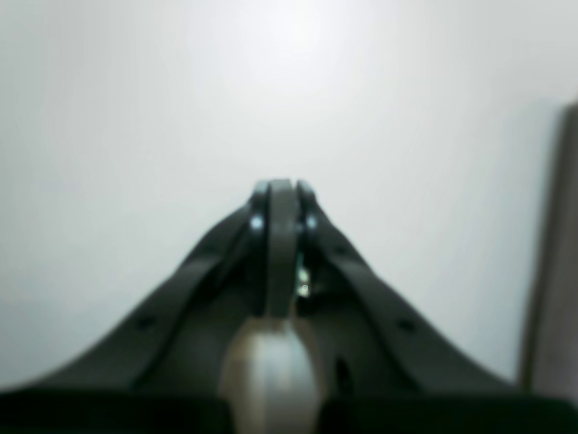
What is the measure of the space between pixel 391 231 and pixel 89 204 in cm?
11.8

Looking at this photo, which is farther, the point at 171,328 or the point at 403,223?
the point at 403,223

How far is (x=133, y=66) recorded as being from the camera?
0.122 meters

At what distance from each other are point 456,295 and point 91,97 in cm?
16.1

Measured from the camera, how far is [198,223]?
0.411 ft

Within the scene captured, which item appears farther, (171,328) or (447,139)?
(447,139)

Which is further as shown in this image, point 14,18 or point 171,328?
point 14,18

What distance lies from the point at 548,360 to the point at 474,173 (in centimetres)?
8.0

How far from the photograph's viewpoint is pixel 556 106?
12.4 centimetres

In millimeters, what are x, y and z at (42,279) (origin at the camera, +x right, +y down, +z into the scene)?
(-100, 25, 127)

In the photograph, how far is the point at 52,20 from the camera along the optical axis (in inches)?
4.74

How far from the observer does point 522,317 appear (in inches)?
5.17

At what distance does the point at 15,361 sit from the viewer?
5.12 inches

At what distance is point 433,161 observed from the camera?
126mm

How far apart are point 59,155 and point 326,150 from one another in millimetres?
104

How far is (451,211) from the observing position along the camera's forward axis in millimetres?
127

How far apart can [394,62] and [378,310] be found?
0.315 feet

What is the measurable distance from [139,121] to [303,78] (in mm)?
64

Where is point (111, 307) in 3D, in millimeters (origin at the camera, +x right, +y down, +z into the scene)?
(-71, 36, 128)

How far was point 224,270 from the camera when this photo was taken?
8.2cm

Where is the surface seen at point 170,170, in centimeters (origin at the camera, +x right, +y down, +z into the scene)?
(-4.6, -1.8, 12.5)
